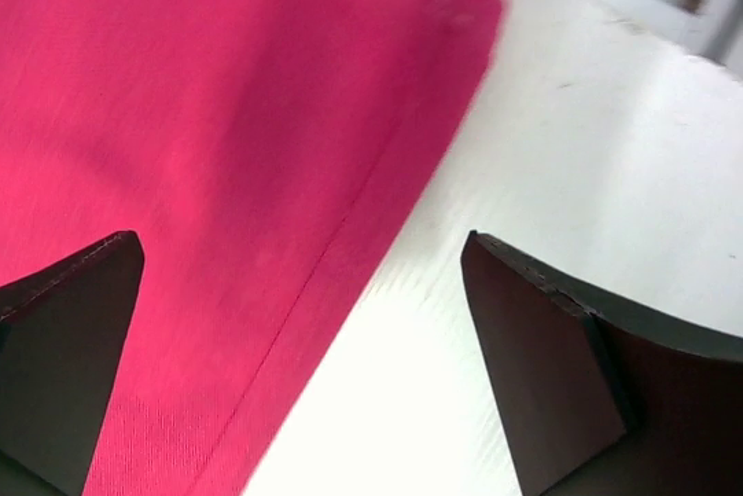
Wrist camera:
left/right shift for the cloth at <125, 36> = left by 6.6 cm
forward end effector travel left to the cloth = 8.9 cm
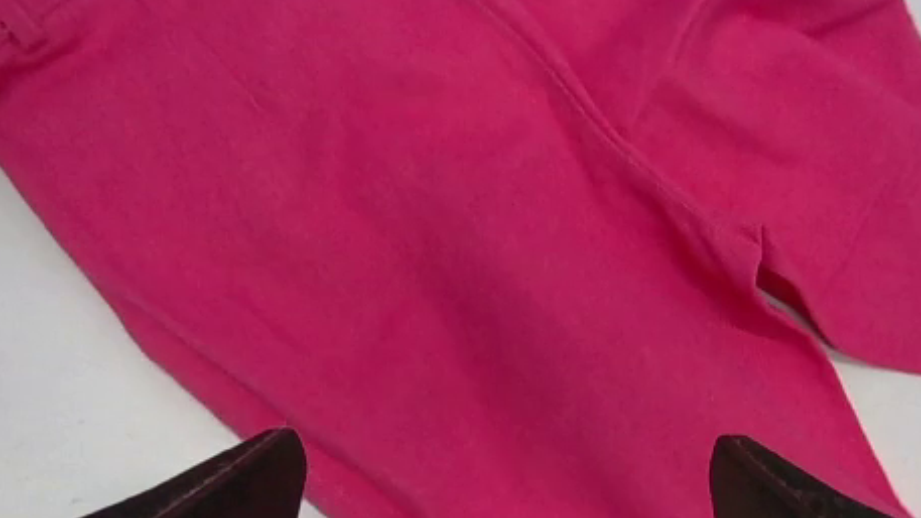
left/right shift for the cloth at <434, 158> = left by 4.4 cm
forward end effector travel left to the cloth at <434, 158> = 22.4 cm
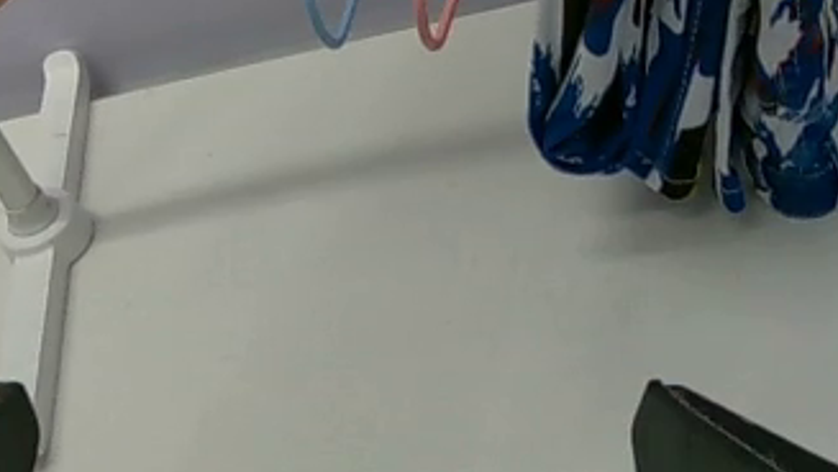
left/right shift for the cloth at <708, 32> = right by 16.3 cm
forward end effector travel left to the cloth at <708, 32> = 28.1 cm
